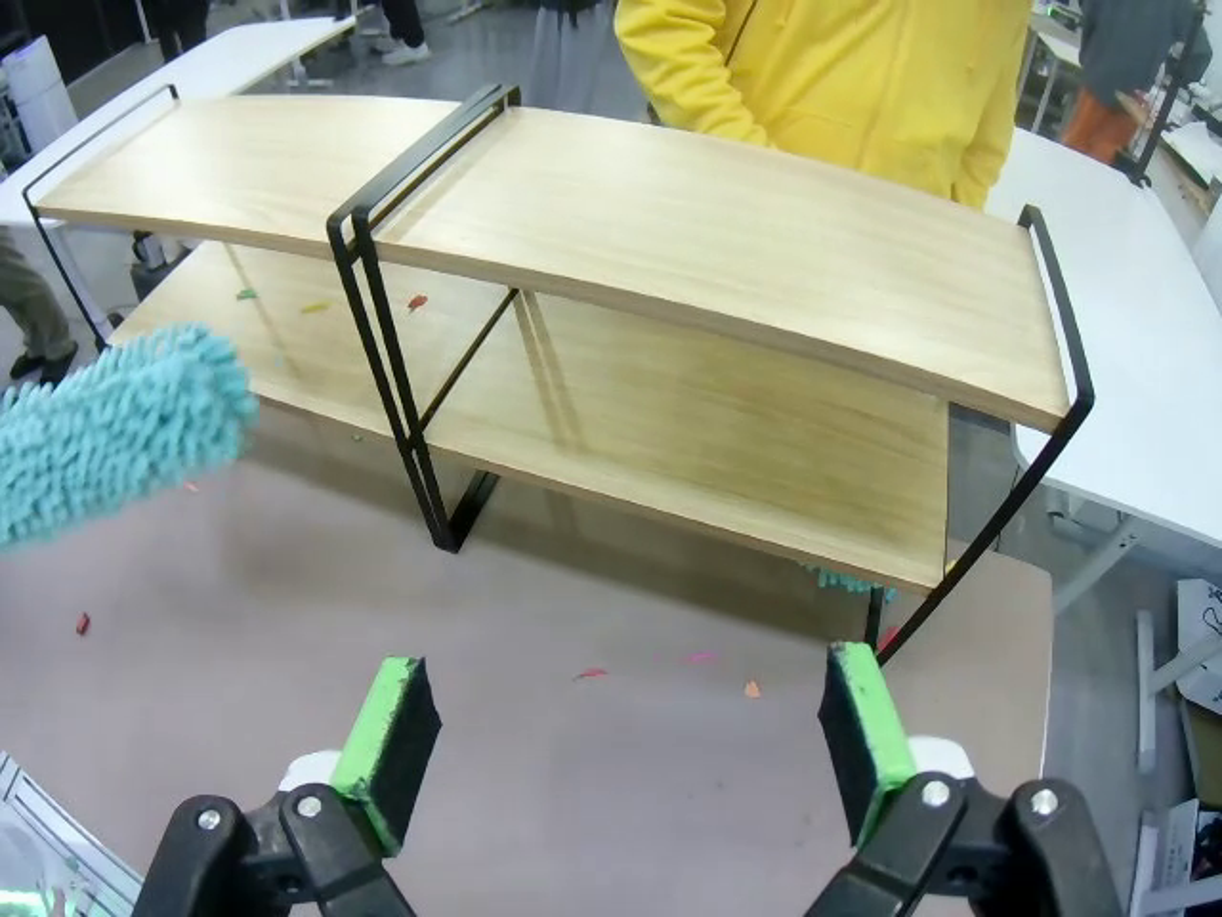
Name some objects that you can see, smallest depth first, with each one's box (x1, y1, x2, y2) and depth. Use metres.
- teal microfiber duster: [804, 564, 897, 602]; 0.594 m
- white table: [987, 130, 1222, 609]; 0.879 m
- white table: [0, 17, 355, 329]; 1.474 m

